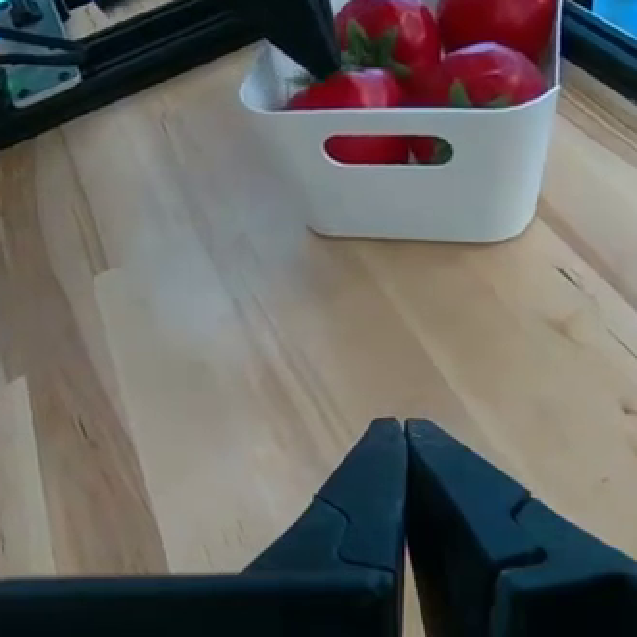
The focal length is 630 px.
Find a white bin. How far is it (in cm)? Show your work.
Position in the image: (462, 201)
Edges: (270, 152), (550, 129)
Size in the image = √((550 − 270)² + (152 − 129)²) = 281 px
Actual size ≈ 12.4 cm
Depth = focal length × actual size ÷ size in the image = 630 × 12.4 ÷ 281 = 27.8 cm
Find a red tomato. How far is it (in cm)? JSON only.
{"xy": [505, 18], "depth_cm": 33.3}
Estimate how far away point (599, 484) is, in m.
0.23
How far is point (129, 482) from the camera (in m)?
0.27
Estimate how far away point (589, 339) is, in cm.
26.7
